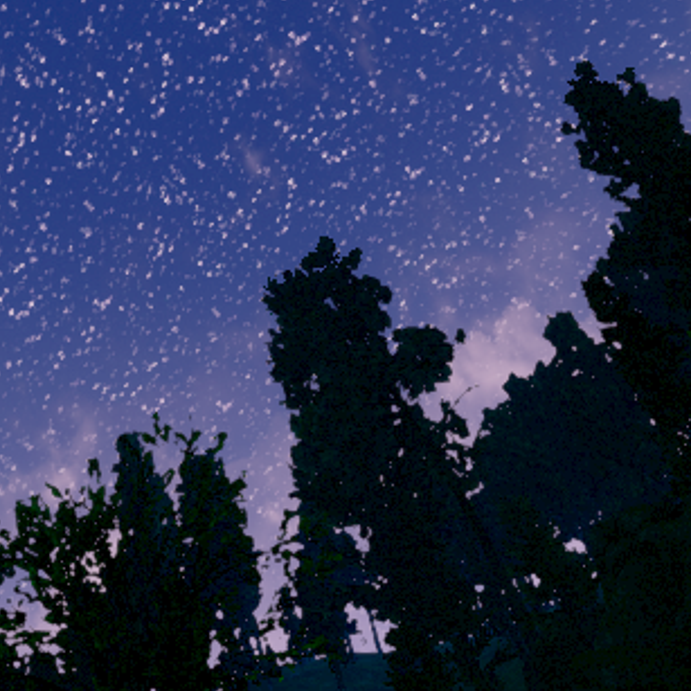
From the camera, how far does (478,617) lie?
72.7m

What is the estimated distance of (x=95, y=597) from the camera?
23.8 meters

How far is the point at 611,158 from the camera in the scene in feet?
236

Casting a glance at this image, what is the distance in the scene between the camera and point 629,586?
142 feet

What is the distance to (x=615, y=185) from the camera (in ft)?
219

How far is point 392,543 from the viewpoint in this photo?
80.1 m

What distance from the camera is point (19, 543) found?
21915mm
